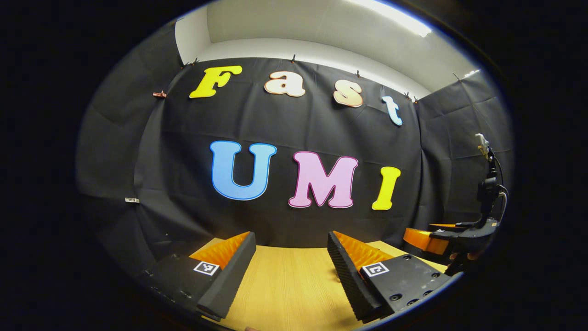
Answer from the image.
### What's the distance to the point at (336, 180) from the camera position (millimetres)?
753 millimetres.

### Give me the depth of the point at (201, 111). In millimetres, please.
691 millimetres.

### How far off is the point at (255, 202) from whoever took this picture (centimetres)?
72.3 centimetres.

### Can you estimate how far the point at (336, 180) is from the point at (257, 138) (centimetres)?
48.4 centimetres.

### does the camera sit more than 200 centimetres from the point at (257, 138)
No.

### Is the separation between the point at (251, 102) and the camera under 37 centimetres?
No.

